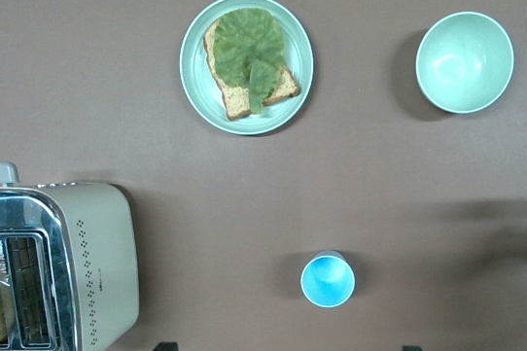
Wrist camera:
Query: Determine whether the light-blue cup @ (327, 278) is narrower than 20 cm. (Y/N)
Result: Y
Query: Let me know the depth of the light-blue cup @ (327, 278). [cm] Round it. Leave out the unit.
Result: 61
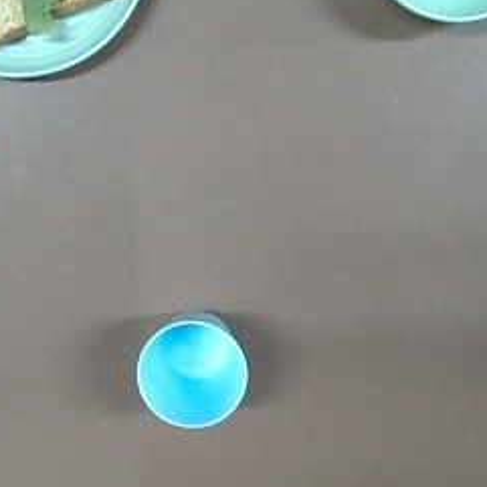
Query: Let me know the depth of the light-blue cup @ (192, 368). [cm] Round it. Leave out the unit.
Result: 62
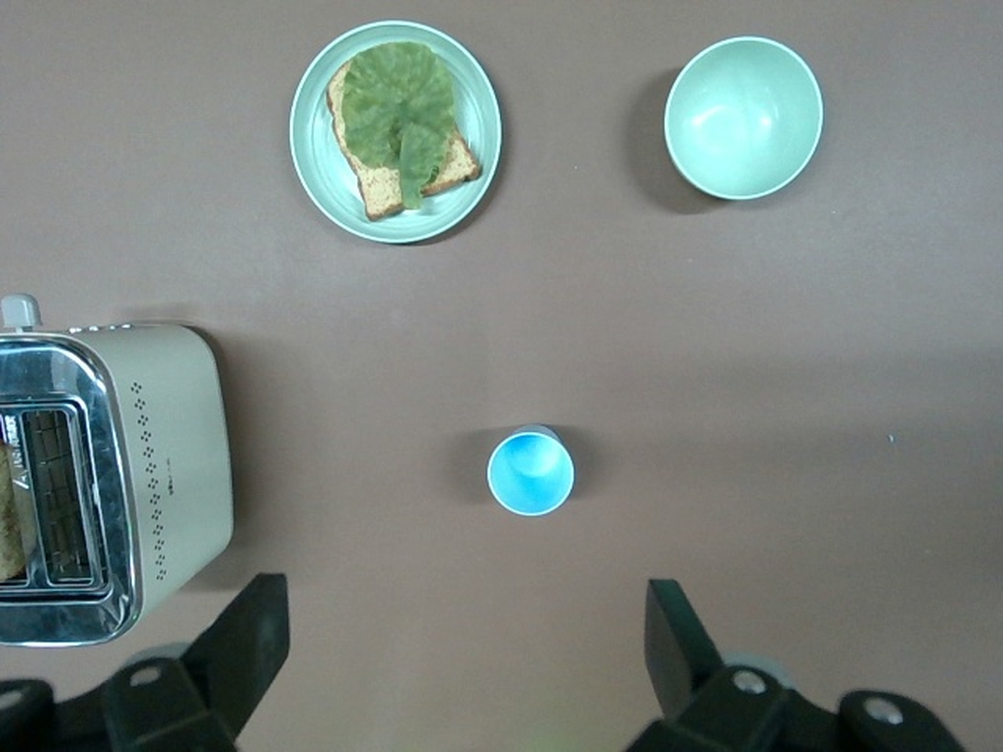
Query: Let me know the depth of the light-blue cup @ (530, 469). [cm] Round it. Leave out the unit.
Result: 62
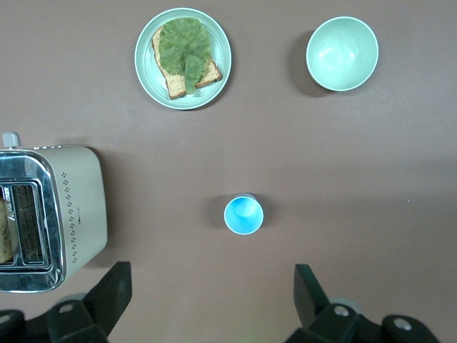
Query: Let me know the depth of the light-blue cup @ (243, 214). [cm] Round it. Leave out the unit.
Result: 61
